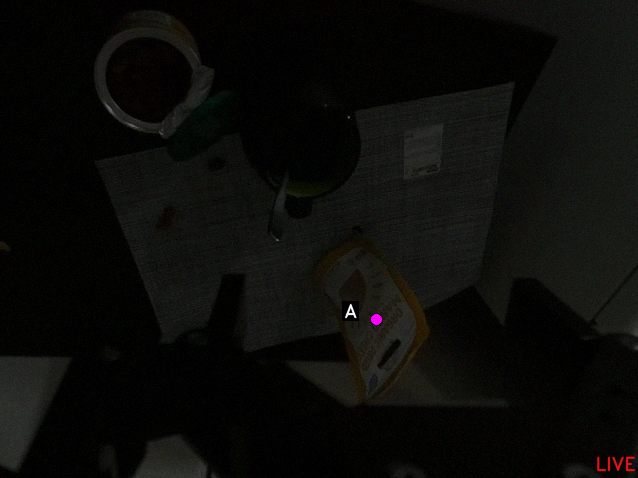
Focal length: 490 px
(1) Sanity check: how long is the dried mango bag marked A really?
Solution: Approximately 172 millimeters
